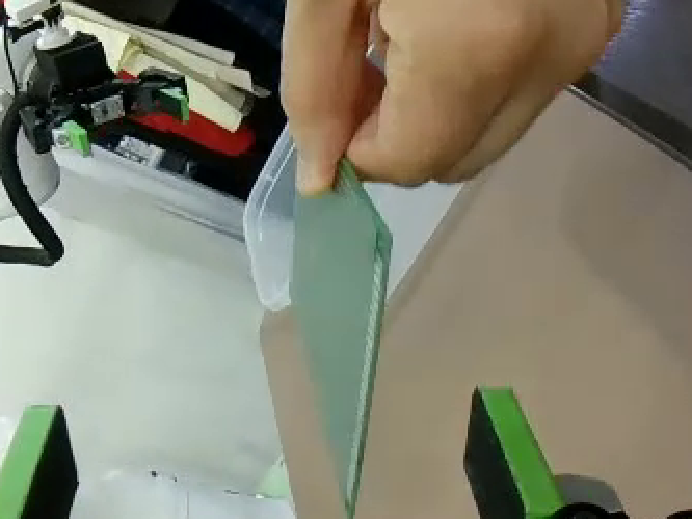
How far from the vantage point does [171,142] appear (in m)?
2.066

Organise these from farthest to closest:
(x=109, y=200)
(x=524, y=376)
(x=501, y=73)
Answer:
(x=109, y=200) > (x=524, y=376) > (x=501, y=73)

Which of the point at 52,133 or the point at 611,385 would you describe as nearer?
the point at 611,385

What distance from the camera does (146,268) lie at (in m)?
1.841

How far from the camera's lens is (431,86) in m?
0.185

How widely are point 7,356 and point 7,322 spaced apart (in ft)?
0.329

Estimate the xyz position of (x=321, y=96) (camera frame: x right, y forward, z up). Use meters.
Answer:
(-0.007, 0.214, 0.047)

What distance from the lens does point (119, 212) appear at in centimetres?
187.7

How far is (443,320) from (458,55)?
0.416 m

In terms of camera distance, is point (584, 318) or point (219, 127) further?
point (219, 127)

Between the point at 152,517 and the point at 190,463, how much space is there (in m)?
1.278

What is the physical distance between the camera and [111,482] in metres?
0.834

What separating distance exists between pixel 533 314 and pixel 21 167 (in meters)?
0.518

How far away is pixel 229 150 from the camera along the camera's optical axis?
1.999m

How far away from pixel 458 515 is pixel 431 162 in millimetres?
339

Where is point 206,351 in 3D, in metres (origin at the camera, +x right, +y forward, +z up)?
(-0.365, 1.961, -0.248)

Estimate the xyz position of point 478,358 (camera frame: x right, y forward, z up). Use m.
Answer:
(0.095, 0.525, -0.070)

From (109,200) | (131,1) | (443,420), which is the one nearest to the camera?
(443,420)

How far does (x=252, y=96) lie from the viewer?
1858 millimetres

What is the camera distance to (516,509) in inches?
4.45

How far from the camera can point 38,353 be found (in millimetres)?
1843

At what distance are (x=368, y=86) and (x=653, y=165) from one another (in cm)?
28.2

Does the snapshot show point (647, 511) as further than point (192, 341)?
No
